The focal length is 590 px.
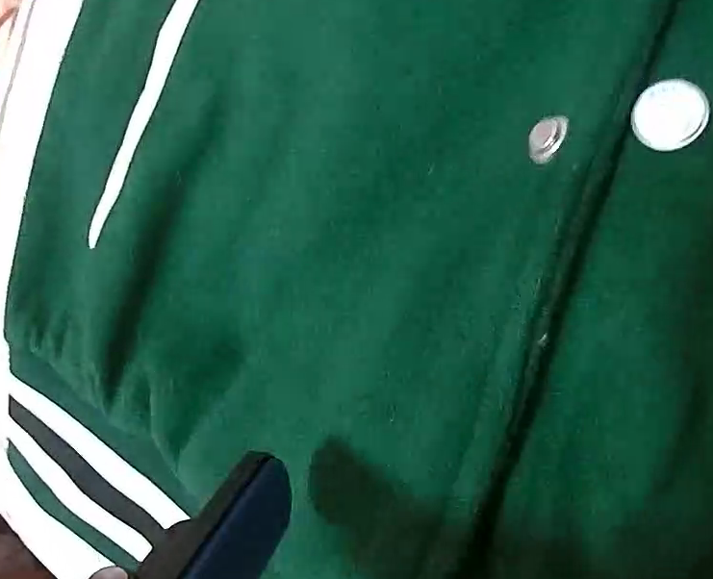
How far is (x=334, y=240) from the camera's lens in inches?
5.43

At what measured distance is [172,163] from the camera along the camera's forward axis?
17.9 centimetres

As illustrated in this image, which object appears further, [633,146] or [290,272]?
[290,272]

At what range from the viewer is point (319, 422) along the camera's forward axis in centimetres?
13.7

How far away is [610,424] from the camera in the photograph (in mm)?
95

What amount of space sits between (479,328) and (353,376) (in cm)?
3.4

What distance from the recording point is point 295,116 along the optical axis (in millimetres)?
148

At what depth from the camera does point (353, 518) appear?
5.01 inches

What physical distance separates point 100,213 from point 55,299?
0.051 meters

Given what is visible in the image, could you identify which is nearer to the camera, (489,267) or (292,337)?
(489,267)

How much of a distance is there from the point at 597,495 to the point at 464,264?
0.167 ft

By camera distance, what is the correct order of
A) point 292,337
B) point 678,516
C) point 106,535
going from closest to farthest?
point 678,516
point 292,337
point 106,535

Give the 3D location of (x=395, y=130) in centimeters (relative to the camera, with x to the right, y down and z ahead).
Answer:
(0.8, -3.5, 12.8)

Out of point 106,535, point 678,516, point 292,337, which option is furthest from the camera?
point 106,535

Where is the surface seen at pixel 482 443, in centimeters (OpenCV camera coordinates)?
(2.3, 2.9, 10.7)

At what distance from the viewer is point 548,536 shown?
0.330ft

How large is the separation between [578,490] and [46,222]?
0.806 feet

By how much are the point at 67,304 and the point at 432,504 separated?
17.9cm

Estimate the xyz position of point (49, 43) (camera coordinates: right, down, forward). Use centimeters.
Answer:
(-18.8, -13.5, 29.1)

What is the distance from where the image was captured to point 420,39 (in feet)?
0.407

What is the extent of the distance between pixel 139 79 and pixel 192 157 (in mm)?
60

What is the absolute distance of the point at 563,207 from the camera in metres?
0.099

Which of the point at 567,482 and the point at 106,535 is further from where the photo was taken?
the point at 106,535
